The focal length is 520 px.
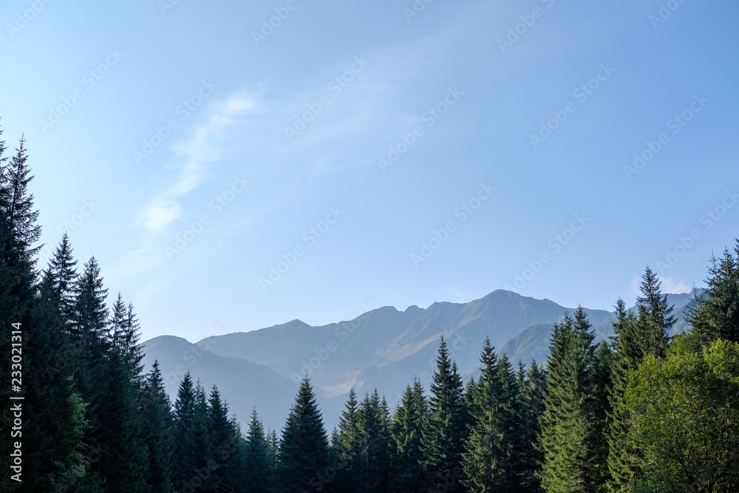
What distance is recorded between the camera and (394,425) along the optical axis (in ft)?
227

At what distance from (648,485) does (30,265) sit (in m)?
36.6

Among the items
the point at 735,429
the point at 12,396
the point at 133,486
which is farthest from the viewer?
the point at 133,486

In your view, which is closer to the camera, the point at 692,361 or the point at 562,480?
the point at 692,361

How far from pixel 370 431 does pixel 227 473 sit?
1706 cm

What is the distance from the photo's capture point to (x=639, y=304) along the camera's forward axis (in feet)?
134

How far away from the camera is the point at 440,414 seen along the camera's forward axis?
61312 mm

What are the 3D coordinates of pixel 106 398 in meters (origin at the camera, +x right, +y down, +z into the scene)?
(-18.80, 10.84, 37.34)

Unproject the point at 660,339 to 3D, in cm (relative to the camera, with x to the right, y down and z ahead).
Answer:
(2141, 685, 3841)

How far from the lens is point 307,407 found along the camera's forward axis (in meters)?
61.6

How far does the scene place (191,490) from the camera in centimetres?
5341

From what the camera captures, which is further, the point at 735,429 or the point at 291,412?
the point at 291,412

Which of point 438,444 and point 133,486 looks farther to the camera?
point 438,444

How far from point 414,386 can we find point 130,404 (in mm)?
42647

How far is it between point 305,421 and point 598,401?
32042 millimetres

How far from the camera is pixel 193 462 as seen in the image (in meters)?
54.4

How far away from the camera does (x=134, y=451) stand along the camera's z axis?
3838 centimetres

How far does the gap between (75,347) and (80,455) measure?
10.8 metres

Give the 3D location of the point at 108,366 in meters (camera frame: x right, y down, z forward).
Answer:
(-19.04, 8.78, 38.03)

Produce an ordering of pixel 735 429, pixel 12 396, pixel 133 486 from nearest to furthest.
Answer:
pixel 12 396 < pixel 735 429 < pixel 133 486

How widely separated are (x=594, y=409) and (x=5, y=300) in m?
42.9

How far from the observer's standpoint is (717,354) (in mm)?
29438

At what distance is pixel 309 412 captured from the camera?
61.7 metres
